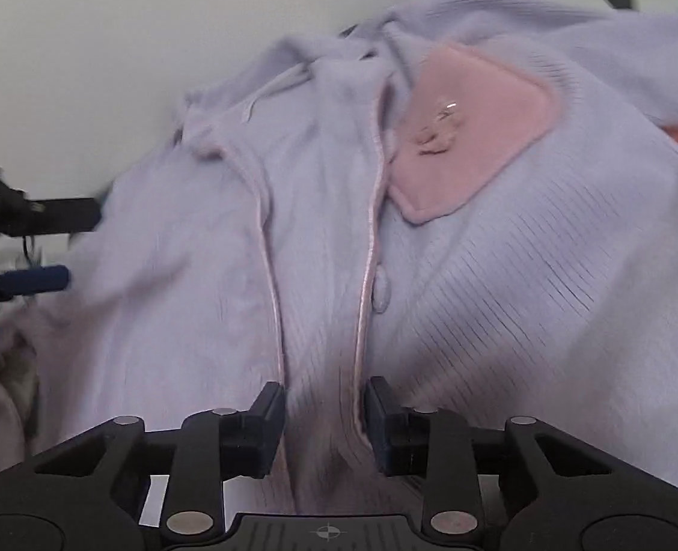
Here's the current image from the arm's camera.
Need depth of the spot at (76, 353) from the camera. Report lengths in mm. 326 millimetres or so.
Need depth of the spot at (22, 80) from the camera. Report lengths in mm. 413 millimetres or so.
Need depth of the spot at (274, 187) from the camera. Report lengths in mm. 323 millimetres or so.
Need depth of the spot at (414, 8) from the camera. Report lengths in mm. 351 millimetres or so.
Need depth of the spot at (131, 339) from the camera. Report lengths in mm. 300 millimetres or so.
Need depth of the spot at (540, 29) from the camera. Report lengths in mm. 291 millimetres or so.
